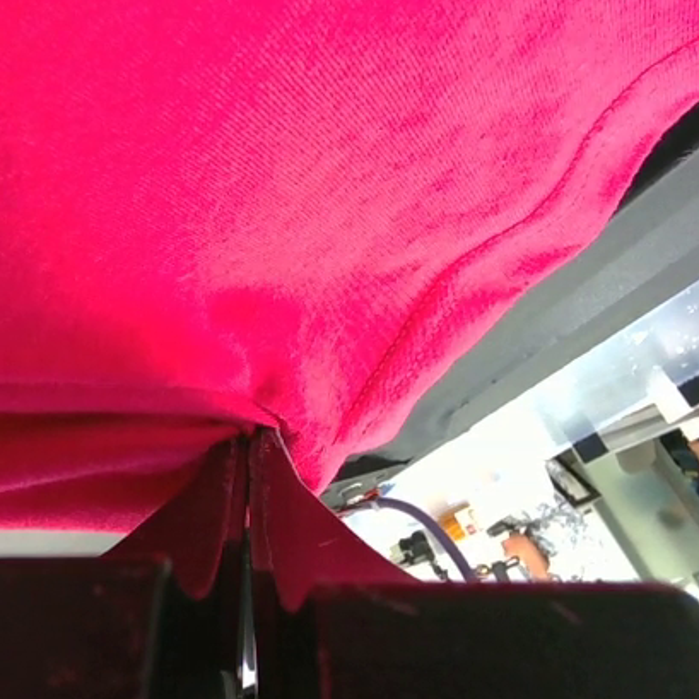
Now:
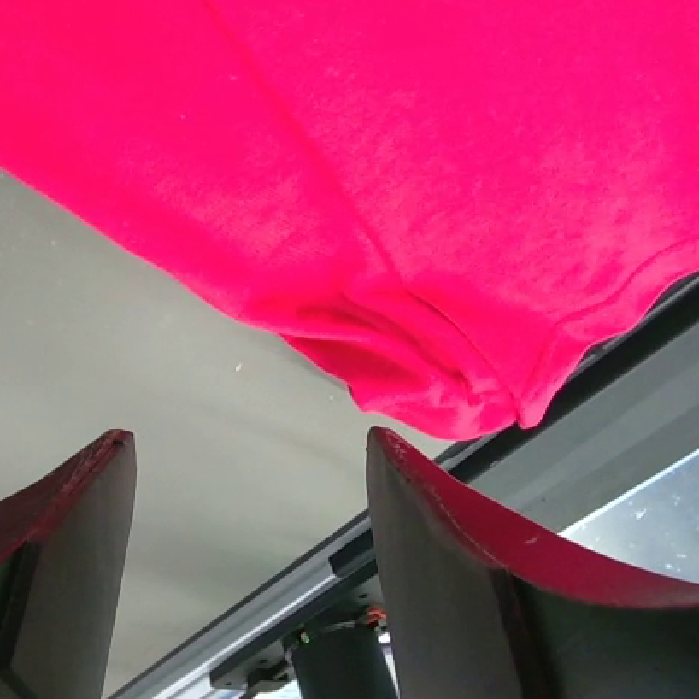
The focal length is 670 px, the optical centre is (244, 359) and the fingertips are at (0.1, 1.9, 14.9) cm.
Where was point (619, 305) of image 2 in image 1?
[562, 211]
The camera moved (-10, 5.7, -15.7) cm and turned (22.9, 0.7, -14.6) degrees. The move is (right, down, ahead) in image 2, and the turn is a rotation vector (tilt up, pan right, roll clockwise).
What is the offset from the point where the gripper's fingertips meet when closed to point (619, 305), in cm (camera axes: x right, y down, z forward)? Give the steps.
Match in image 1: (562, 211)
Lens distortion: small
With the camera's turn undone = (562, 211) rotated by (-22.9, -0.7, 14.6) degrees = (550, 565)
Parallax in y = 565 - 305 = 260 px
Pixels from centre = 565 - 359 = 206 px
Depth = (focal length * move down - pixels from centre * move ahead) / parallax = (670 * 5.7 - 206 * (-15.7)) / 260 = (3819 - (-3234.2)) / 260 = 7053.2 / 260 = 27.1 cm
Right of the camera = (x - centre x) * depth / focal length = (619 - 244) * 27.1 / 670 = 15.2 cm
Down from the camera = (y - centre y) * depth / focal length = (305 - 359) * 27.1 / 670 = -2.2 cm
Offset = (right, down, depth) - fingertips = (15.2, -2.2, 27.1) - (0.1, 1.9, 14.9) = (15.1, -4.1, 12.2) cm
Between the fingers? no
